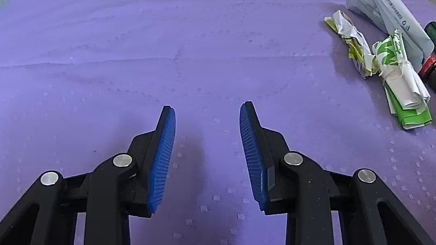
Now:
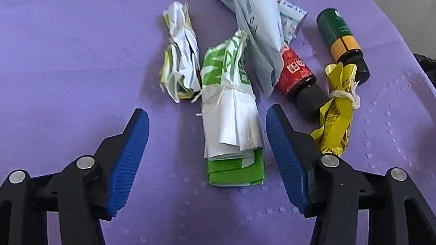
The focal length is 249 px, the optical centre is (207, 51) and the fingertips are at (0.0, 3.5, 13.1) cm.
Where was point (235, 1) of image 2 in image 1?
[383, 10]
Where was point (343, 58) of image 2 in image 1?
out of view
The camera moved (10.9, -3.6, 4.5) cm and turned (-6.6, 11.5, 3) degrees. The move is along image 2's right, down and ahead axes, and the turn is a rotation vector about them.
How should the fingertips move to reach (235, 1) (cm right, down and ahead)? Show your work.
Same point in image 1: (383, 10)
Lens distortion: too large to triangulate
Estimated depth: about 17.9 cm
Right of the camera = (x - centre x) * depth / focal length = (235 - 207) * 17.9 / 249 = 2.0 cm
Down from the camera = (y - centre y) * depth / focal length = (1 - 51) * 17.9 / 249 = -3.6 cm
From the fingertips = (right, down, depth) - fingertips = (2.0, -3.6, 17.9) - (0.0, 3.5, 13.1) = (2.0, -7.1, 4.8) cm
Would the fingertips close on that exact spot? no
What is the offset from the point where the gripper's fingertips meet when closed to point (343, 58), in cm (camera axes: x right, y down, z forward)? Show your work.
Same point in image 1: out of view, so can't triangulate
Estimated depth: about 16.7 cm
Right of the camera: about 10.2 cm
Down from the camera: about 0.6 cm
From the fingertips = (right, down, depth) - fingertips = (10.2, 0.6, 16.7) - (0.0, 3.5, 13.1) = (10.2, -2.9, 3.6) cm
Would the fingertips close on that exact spot? no
